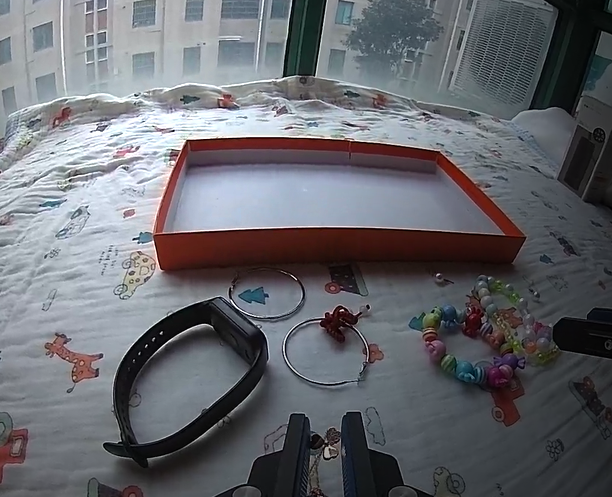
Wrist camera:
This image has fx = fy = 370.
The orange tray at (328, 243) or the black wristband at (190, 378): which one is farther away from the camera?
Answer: orange tray
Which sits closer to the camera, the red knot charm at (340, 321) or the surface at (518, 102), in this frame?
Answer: red knot charm at (340, 321)
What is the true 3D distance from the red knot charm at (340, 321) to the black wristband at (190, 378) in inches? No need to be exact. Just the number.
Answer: 4
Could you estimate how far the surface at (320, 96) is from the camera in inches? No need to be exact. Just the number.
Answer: 24
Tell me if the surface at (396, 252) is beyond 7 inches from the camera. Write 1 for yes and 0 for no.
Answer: 1
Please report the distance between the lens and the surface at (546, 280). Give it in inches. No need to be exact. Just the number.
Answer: 11
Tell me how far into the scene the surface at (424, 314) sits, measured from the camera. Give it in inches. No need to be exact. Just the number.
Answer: 9
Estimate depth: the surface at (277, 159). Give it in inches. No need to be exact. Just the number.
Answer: 16
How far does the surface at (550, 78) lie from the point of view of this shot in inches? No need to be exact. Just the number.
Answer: 28
